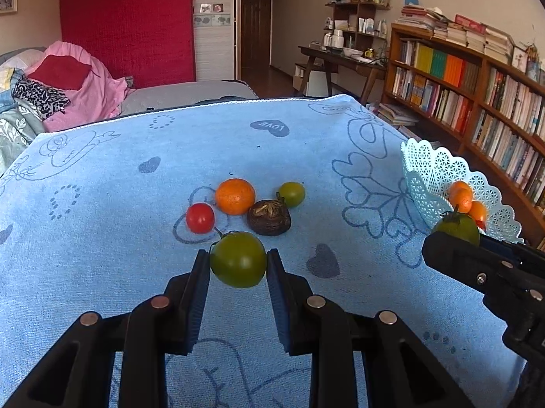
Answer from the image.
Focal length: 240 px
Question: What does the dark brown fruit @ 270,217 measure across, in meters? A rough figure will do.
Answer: About 0.04 m

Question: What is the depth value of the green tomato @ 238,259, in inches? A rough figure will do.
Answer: About 4 in

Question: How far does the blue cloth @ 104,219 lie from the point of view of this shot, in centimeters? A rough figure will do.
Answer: About 23 cm

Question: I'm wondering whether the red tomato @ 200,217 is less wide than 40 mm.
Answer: Yes

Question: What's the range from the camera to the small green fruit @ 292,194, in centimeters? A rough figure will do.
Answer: About 24 cm

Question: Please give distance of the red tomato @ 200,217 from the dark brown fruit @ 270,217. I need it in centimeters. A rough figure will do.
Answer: About 6 cm

